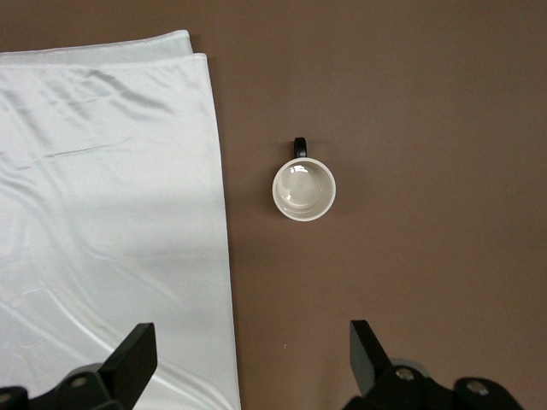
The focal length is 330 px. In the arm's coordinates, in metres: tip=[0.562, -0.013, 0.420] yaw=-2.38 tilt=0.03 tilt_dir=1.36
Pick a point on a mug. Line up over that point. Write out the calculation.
Mug: at (302, 190)
Going straight down, the gripper lands at: (273, 207)
Offset right in the image ≈ 0.051 m
Offset up in the image ≈ 0.030 m
Image right, in the arm's axes = (cos(yaw), sin(yaw)) = (cos(-2.38), sin(-2.38)) = (-0.724, -0.690)
Image up, in the arm's axes = (-sin(yaw), cos(yaw)) = (0.690, -0.724)
Move = offset right · image right + offset up · image up = 0.051 · (-0.724, -0.690) + 0.030 · (0.690, -0.724) = (-0.016, -0.057) m
Goal = tip + move = (0.562, -0.013) + (-0.016, -0.057) = (0.546, -0.070) m
Distance to move = √((-0.016)² + (-0.057)²) = 0.059 m
Lined up already (within 0.02 m)? 0.059 ≥ 0.02, so no
